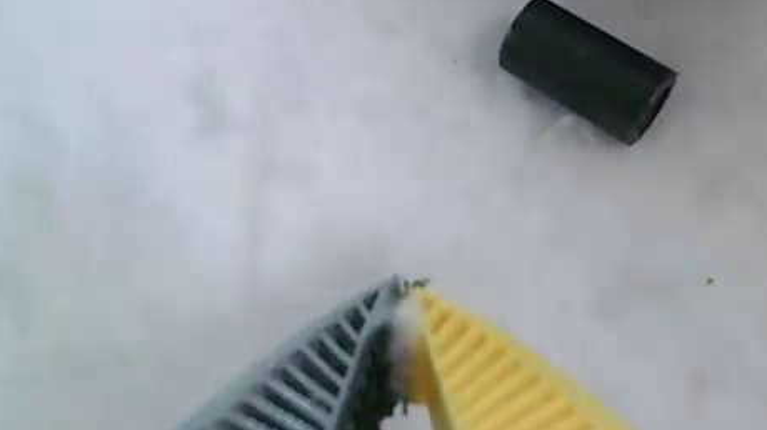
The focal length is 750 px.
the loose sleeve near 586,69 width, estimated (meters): 0.019
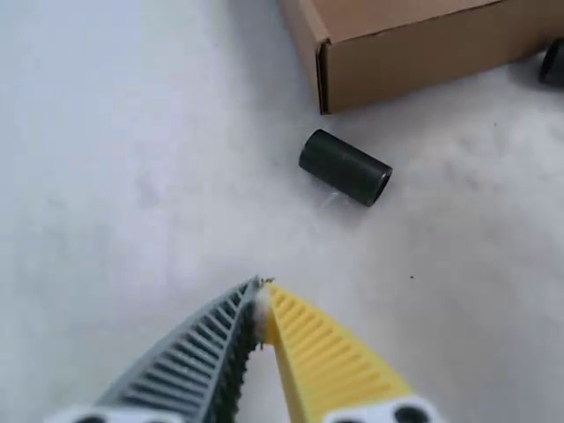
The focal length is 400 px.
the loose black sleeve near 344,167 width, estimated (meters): 0.018
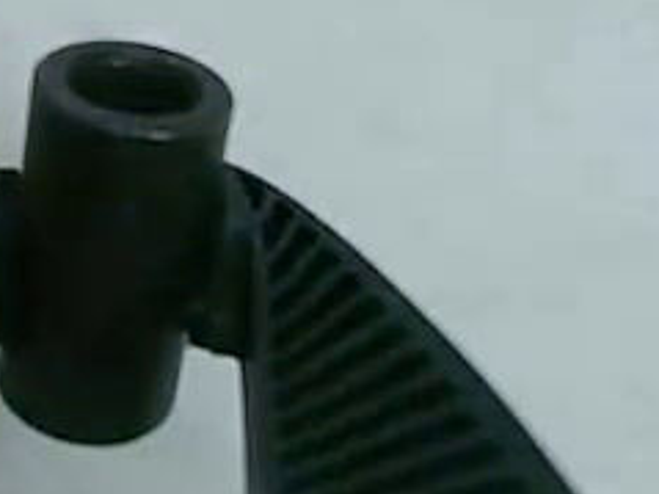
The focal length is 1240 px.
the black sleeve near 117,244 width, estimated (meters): 0.023
